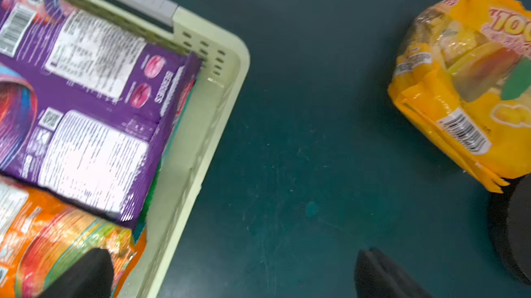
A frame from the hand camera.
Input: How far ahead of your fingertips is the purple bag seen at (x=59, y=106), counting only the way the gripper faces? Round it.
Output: ~12 cm
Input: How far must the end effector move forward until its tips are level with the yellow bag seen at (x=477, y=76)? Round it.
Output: ~19 cm
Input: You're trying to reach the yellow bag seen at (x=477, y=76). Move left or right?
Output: right
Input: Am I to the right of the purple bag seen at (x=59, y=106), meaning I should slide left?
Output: yes
